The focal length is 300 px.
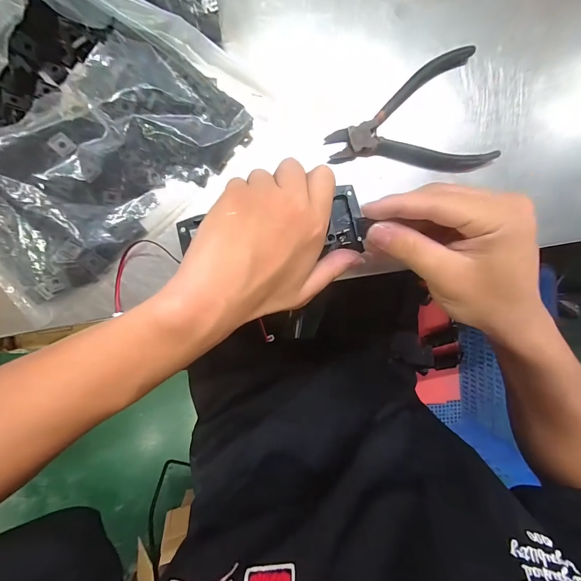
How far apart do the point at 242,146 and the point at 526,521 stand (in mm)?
345

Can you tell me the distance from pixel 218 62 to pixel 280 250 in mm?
157

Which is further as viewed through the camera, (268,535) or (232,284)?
(268,535)

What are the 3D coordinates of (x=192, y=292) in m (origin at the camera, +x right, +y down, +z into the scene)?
(-0.052, 0.002, 0.163)

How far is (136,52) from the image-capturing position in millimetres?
222

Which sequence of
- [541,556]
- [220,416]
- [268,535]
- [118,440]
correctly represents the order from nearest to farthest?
[541,556], [268,535], [220,416], [118,440]

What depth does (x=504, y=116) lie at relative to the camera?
0.269 meters

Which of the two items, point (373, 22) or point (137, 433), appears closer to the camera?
point (373, 22)

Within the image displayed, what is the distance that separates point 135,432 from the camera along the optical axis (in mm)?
1113

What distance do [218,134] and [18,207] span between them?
0.139 meters

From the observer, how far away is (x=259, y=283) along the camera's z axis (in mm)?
184

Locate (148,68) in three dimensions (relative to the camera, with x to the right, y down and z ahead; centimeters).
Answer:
(-9.9, -15.6, 22.4)

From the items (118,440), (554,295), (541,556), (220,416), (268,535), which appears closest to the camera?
(541,556)

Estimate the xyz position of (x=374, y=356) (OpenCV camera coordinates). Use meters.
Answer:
(0.121, 0.095, 0.422)

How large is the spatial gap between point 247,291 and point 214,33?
202 mm

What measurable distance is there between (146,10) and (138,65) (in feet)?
0.103

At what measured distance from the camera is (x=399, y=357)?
427 mm

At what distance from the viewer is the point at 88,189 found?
22.6 centimetres

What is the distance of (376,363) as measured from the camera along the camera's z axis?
419 millimetres

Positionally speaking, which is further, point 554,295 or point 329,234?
point 554,295

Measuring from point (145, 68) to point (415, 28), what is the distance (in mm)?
221

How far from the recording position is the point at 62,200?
0.214 m

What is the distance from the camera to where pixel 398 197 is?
0.617 ft
